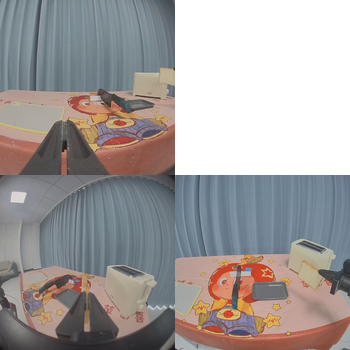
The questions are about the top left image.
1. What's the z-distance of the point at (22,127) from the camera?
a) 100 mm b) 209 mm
b
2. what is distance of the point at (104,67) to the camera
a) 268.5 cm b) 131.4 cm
b
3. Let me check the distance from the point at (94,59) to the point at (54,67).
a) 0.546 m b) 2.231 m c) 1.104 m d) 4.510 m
a
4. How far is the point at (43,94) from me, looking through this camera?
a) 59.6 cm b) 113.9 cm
a
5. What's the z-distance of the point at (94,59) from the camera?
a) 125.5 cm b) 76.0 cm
a
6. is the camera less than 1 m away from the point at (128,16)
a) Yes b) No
b
